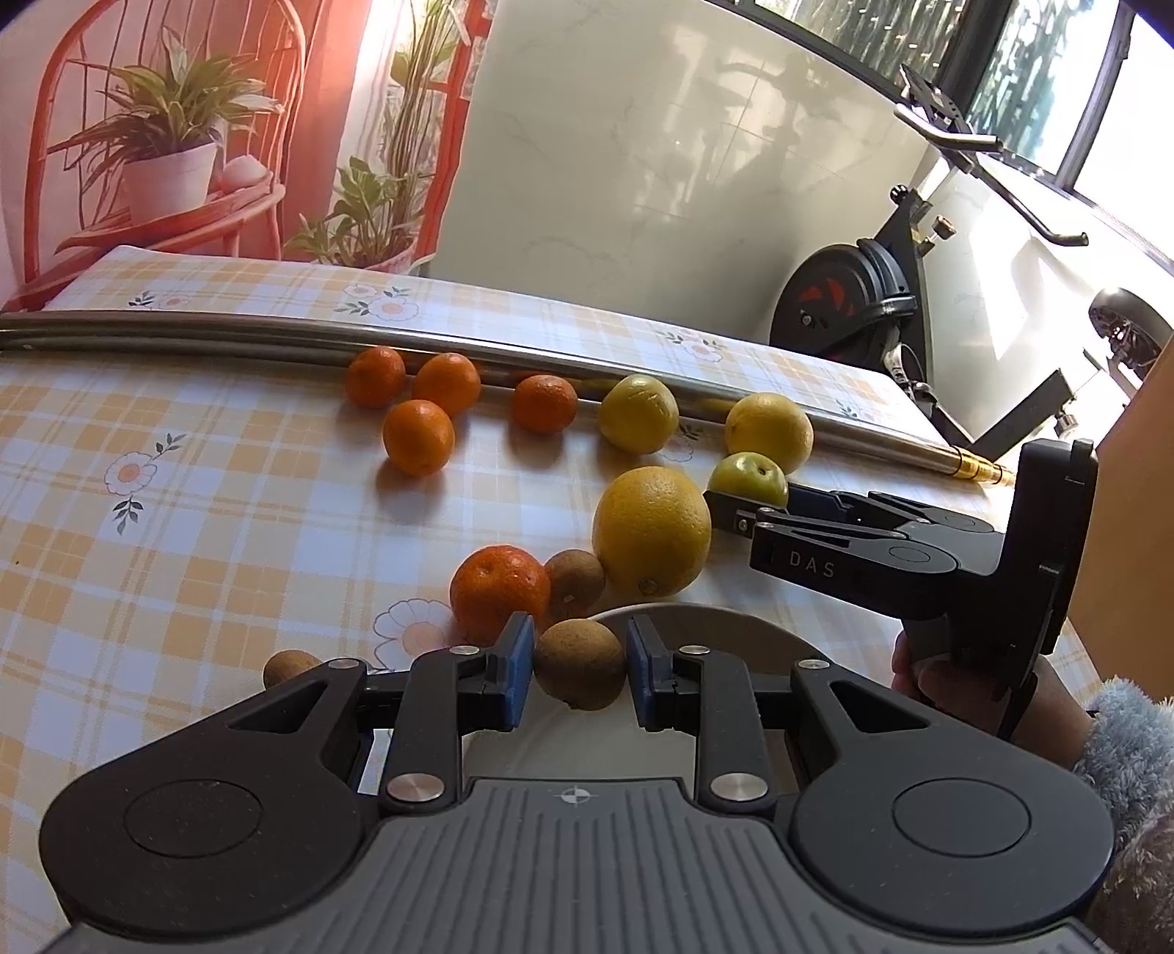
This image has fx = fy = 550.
To fit around the tangerine at (417, 428), the fingers should spread 34 millimetres.
Of the brown fruit at (580, 667) and the tangerine at (417, 428), the shallower in depth is the brown fruit.
